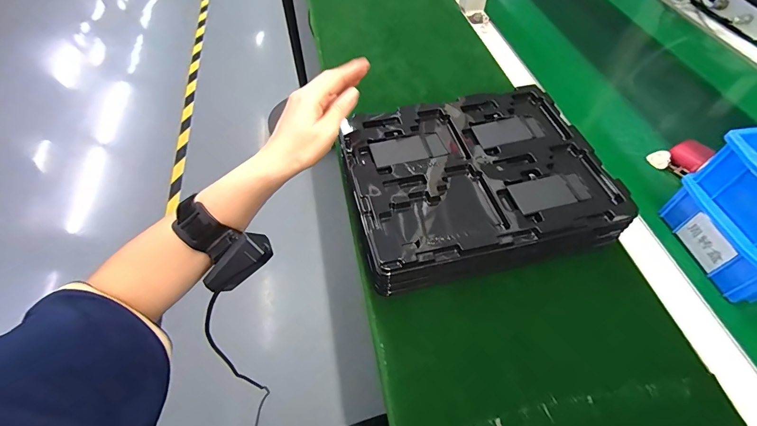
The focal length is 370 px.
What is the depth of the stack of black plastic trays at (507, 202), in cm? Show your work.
Endpoints: (364, 251), (628, 191)
Actual size ≈ 31.8 cm
Size in the image = √((628 - 364)² + (251 - 191)²) = 271 px
Distance from the camera = focal length × actual size / size in the image = 370 × 31.8 / 271 = 43.4 cm
